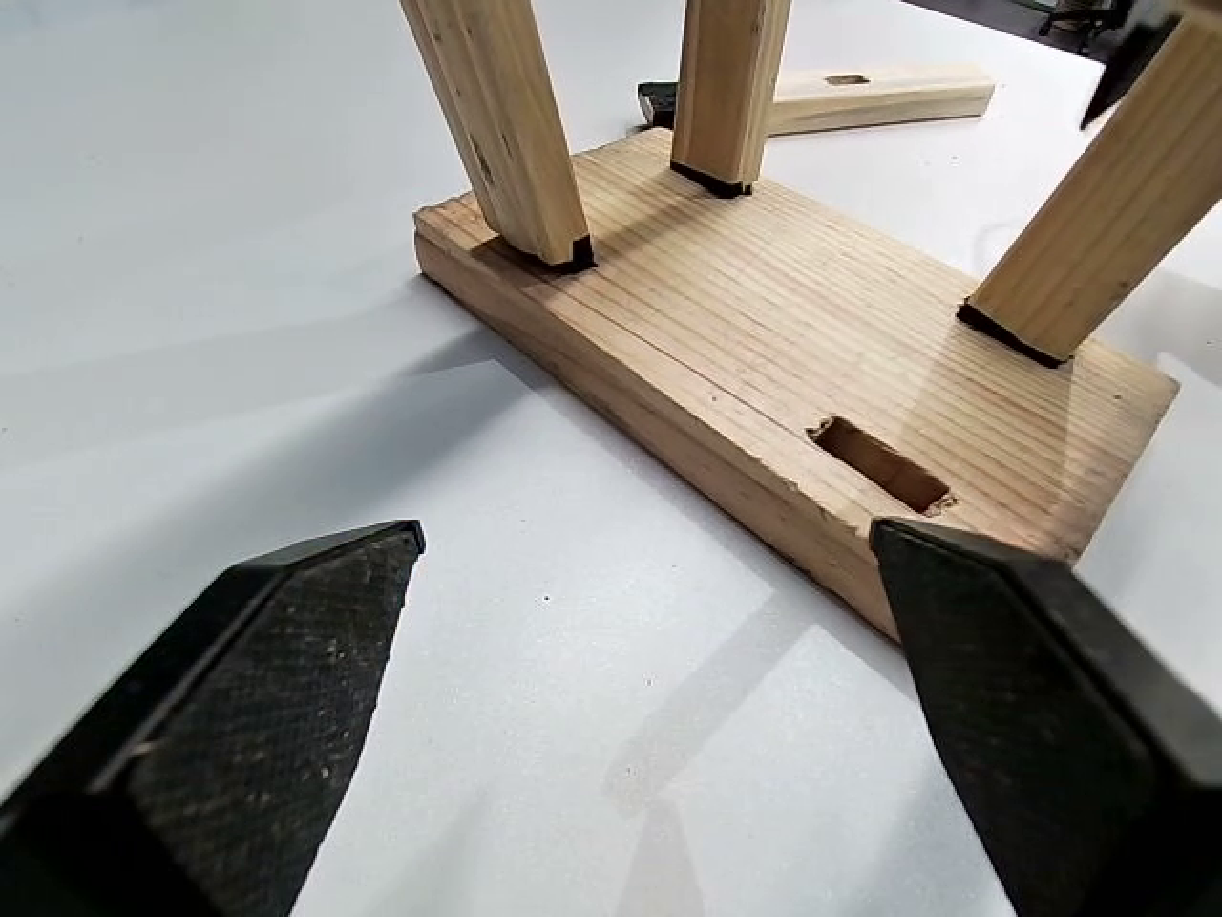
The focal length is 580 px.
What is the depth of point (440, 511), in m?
0.167
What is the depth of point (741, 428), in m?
0.164
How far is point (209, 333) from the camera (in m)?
0.205
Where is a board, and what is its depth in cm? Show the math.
Location: (764, 323)
Edge pixels: (427, 207), (1091, 536)
Size in the image = sqrt((1091 - 427)^2 + (536 - 207)^2) = 741 px
Actual size ≈ 24.2 cm
Depth = focal length * actual size / size in the image = 580 * 24.2 / 741 = 18.9 cm
